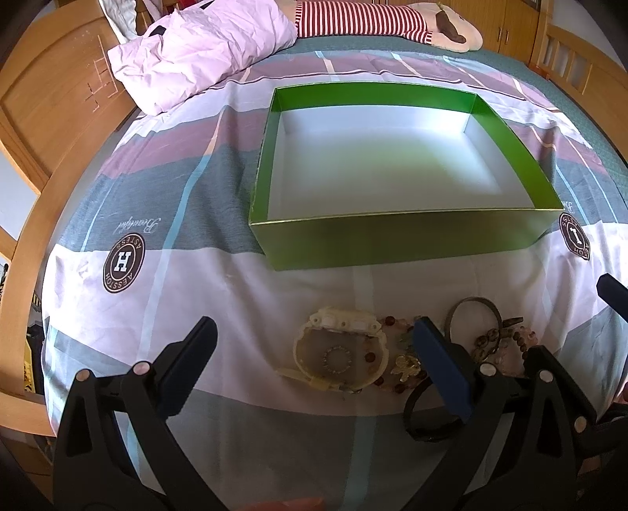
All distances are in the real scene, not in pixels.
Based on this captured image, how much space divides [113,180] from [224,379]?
409mm

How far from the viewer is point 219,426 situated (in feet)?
0.476

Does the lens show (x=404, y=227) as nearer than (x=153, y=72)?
Yes

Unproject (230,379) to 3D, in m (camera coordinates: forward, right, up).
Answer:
(0.165, -0.066, -0.103)

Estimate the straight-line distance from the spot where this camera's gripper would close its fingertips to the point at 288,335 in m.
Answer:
0.063

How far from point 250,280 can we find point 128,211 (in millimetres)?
238

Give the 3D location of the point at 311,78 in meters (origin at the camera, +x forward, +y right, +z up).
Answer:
(0.411, -0.005, 0.357)

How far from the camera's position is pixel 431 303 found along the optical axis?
0.180 meters

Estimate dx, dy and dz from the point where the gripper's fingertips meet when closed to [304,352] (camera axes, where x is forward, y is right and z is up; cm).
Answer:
(4.2, -0.7, -4.3)

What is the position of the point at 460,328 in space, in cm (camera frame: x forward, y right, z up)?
(16.7, 12.2, -6.6)

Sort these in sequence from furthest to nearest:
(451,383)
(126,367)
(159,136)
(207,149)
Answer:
(159,136)
(207,149)
(126,367)
(451,383)

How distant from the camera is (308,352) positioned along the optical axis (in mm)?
173

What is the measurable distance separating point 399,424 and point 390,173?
9.65 inches

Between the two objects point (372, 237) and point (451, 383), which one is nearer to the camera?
point (451, 383)

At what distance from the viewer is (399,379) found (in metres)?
0.155

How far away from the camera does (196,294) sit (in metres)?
0.204

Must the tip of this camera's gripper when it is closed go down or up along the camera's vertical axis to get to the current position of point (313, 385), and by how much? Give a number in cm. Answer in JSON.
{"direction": "down", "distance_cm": 6.2}

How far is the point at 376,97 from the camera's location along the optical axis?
0.252 m

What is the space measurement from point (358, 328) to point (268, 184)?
0.441 ft

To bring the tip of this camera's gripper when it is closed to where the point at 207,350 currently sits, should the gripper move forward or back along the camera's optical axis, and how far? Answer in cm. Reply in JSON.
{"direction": "back", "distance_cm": 3.7}

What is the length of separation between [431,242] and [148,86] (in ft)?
2.099

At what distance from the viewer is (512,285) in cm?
17.5

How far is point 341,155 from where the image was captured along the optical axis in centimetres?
27.2

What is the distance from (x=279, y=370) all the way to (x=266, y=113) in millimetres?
363

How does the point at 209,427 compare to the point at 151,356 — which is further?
the point at 151,356

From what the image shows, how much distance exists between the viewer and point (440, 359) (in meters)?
0.081

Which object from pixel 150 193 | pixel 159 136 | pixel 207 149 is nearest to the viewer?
pixel 150 193
